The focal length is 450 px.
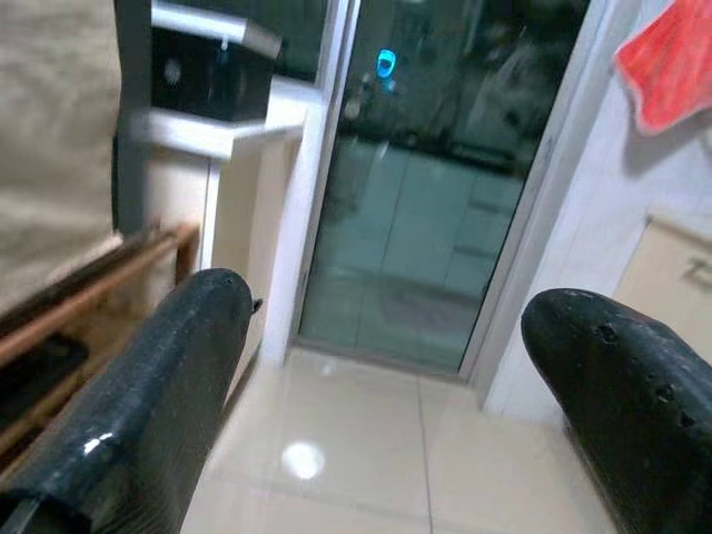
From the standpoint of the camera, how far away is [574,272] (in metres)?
1.107

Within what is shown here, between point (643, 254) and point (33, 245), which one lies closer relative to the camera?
point (33, 245)

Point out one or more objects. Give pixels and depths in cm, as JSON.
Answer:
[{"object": "red cloth", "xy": [672, 57], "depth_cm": 86.5}]

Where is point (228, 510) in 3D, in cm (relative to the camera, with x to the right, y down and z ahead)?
(-25.2, 50.9, 92.2)

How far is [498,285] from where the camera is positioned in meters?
1.352

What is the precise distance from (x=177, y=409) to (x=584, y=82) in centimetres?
117.3

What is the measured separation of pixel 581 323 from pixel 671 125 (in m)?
1.032

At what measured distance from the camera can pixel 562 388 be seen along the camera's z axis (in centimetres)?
9.0

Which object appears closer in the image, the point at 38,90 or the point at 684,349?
the point at 684,349

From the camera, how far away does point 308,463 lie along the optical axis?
1067 mm

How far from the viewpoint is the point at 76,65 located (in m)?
0.405

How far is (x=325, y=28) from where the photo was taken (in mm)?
1000

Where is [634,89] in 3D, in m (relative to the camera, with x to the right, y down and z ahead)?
(0.567, -0.344, 0.899)

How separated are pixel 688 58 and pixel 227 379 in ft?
3.585

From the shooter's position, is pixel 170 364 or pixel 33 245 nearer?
pixel 170 364

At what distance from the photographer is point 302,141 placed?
1.133m

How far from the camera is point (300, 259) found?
1263mm

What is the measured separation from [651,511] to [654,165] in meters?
1.132
